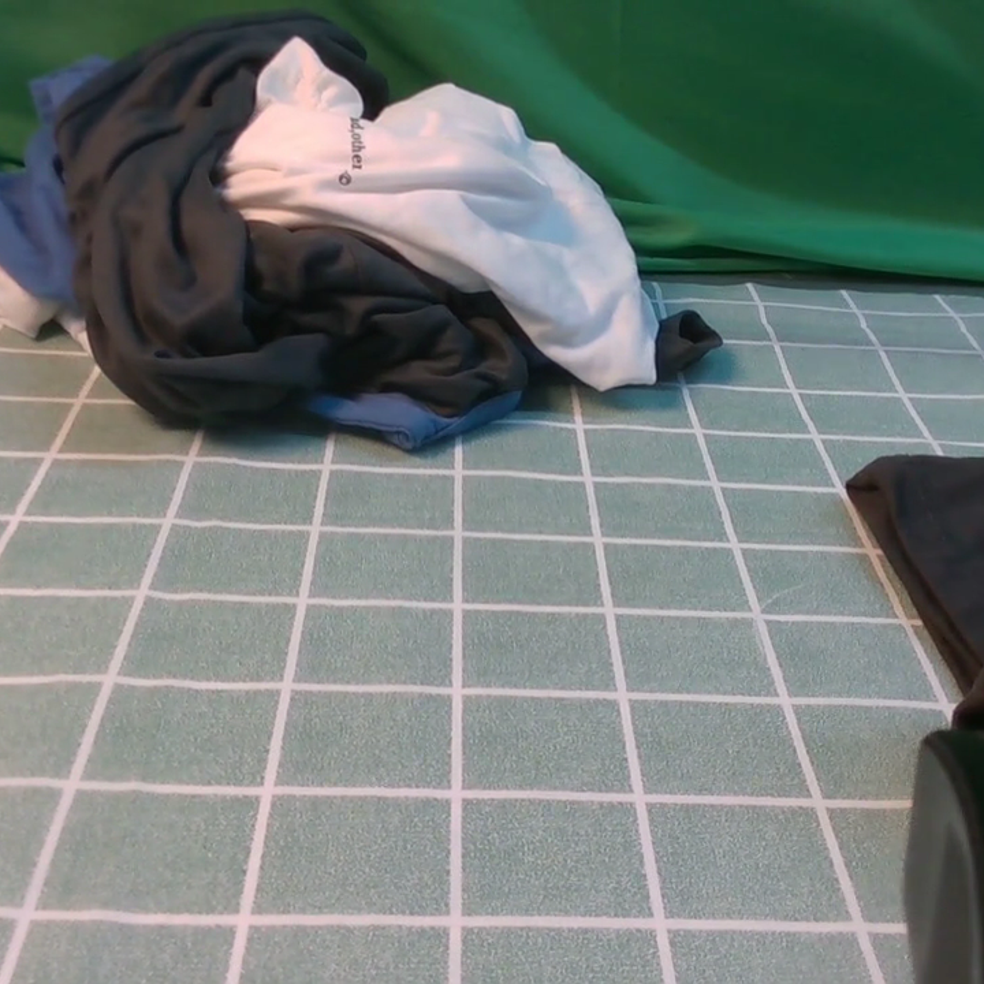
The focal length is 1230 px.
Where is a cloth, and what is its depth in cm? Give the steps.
Location: (431, 179)
Endpoints: (256, 104), (641, 291)
Size in the image = √((641 - 256)² + (291 - 104)²) = 428 px
Physical size ≈ 17.1 cm
Distance from the camera = focal length · physical size / size in the image = 1230 · 17.1 / 428 = 49.1 cm
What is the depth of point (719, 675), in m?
0.369
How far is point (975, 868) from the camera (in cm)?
9.3
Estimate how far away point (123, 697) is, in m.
0.340
